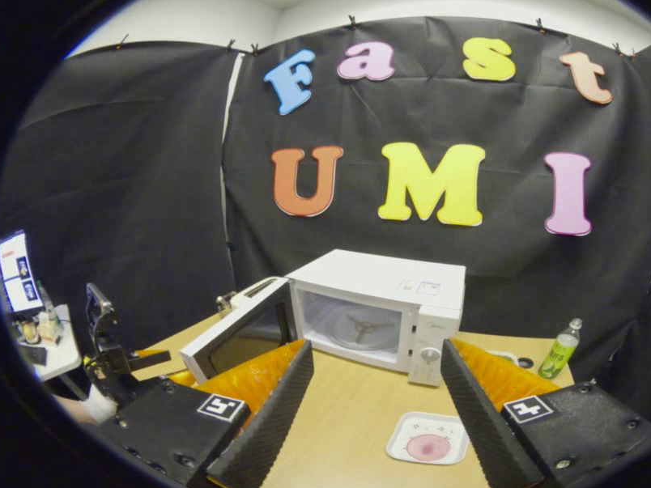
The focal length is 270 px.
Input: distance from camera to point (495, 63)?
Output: About 55.1 cm from the camera.
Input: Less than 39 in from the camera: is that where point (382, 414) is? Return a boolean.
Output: True
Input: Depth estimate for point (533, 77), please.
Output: About 48.5 cm from the camera.
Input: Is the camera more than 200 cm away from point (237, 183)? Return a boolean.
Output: False
